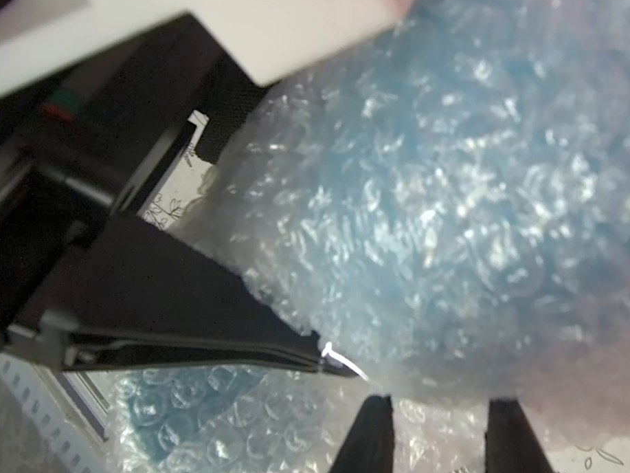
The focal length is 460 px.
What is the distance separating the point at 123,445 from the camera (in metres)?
0.16

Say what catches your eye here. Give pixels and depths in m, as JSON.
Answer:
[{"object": "bowl", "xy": [497, 187], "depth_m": 0.057}]

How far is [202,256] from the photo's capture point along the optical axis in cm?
10.7

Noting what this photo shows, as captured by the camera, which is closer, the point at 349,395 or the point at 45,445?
the point at 349,395

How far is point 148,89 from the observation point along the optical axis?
0.11 m

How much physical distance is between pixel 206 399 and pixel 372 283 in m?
0.09

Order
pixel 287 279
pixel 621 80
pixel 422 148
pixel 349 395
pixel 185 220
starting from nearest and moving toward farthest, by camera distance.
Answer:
pixel 621 80, pixel 422 148, pixel 287 279, pixel 185 220, pixel 349 395

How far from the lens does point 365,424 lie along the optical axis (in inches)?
3.56

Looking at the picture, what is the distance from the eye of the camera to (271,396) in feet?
0.50

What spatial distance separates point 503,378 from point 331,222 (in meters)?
0.04

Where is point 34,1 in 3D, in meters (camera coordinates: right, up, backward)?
(-0.041, 0.034, -0.078)

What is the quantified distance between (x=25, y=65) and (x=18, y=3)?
0.44 inches

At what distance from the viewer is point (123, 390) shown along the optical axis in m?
0.16

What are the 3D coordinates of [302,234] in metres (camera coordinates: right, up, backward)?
(-0.001, 0.001, -0.086)

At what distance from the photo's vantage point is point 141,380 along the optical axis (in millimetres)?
158

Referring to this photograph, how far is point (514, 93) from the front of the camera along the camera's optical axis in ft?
0.17

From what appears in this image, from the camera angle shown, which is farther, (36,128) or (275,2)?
(36,128)

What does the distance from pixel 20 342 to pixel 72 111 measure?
0.04 meters
